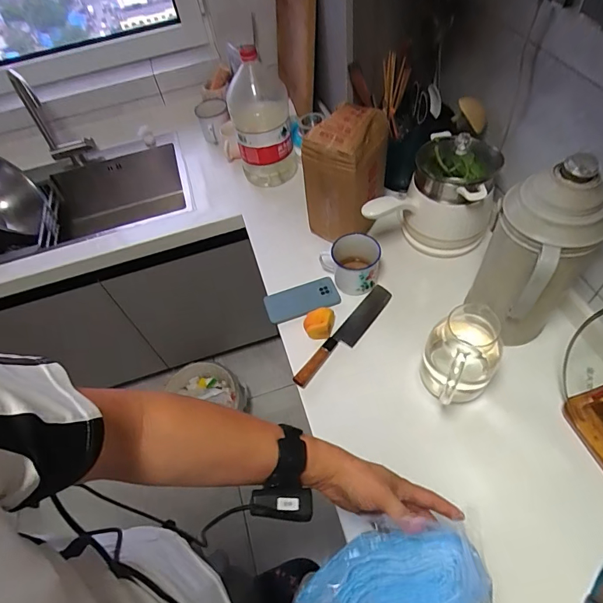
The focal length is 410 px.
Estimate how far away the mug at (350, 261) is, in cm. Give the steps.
Edge pixels: (353, 233), (353, 295)
True size ≈ 14.1 cm
Size in pixels = 295 − 233 = 62 px
Distance from the camera = focal length × true size / size in pixels = 410 × 14.1 / 62 = 93.2 cm
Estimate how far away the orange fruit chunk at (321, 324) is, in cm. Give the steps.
Edge pixels: (319, 308), (319, 340)
True size ≈ 6.9 cm
Size in pixels = 340 − 308 = 32 px
Distance from the camera = focal length × true size / size in pixels = 410 × 6.9 / 32 = 88.4 cm
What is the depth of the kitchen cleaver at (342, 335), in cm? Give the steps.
Edge pixels: (387, 290), (299, 386)
True size ≈ 27.7 cm
Size in pixels = √((387 − 299)² + (386 − 290)²) = 130 px
Distance from the camera = focal length × true size / size in pixels = 410 × 27.7 / 130 = 87.4 cm
